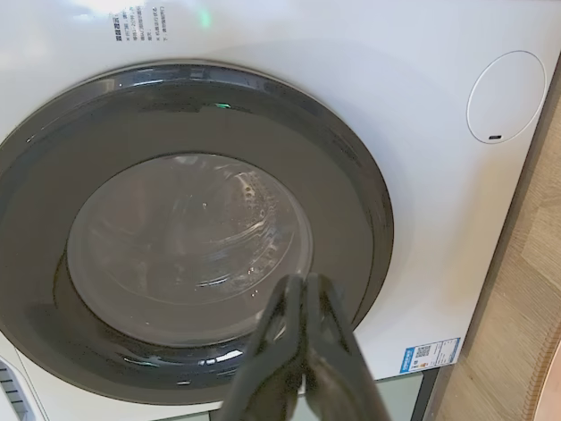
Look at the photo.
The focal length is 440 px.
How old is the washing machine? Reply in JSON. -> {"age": null, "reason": "The photo can't show how old the machine is."}
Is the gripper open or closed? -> Closed, or nearly so.
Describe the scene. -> A white front-loading washing machine with a round, dark-rimmed glass door fills most of the view, appearing turned on its side in the image. A round cover and a blue and white sticker are on its front, and a light wood-look floor shows at the right. Dark gripper fingers reach in from the bottom edge.
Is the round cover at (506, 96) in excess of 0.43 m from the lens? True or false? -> True.
